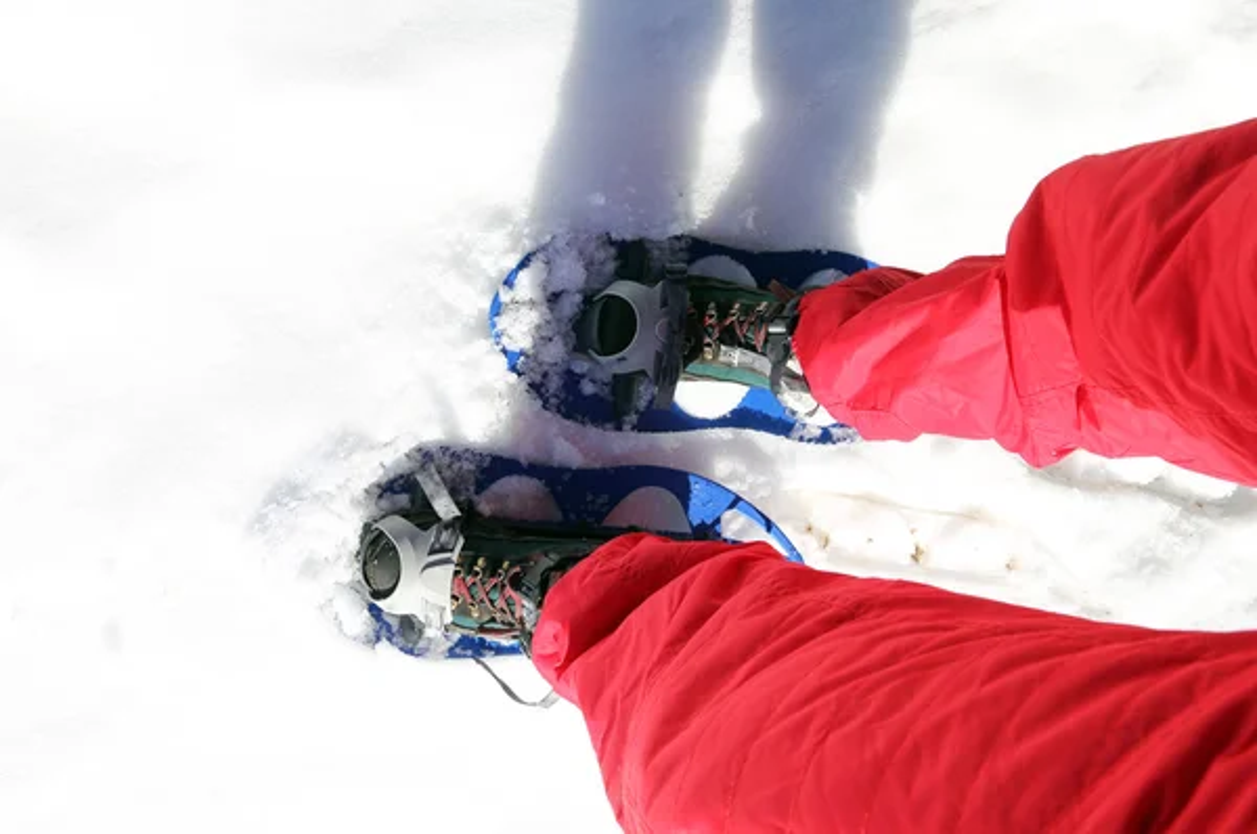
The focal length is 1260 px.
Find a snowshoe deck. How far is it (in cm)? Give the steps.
Pixel: (554, 518)
Edge pixels: (365, 535), (763, 514)
Apparent span = sqrt((763 - 365)^2 + (535 - 514)^2) = 399 px
Physical span ≈ 44.0 cm
Depth = focal length * physical span / apparent span = 1260 * 44.0 / 399 = 138.9 cm
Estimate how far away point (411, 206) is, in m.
1.329
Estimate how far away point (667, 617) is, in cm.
101.9
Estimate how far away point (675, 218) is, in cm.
137.5
